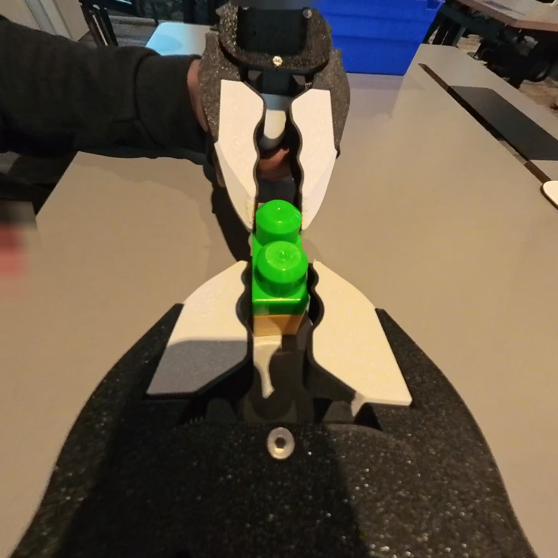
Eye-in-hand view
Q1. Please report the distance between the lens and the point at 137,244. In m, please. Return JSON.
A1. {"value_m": 0.207}

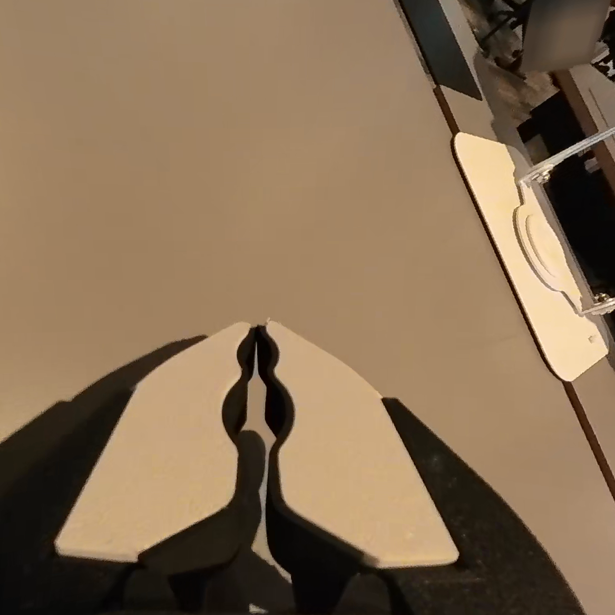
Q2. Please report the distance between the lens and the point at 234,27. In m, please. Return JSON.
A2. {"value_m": 0.249}

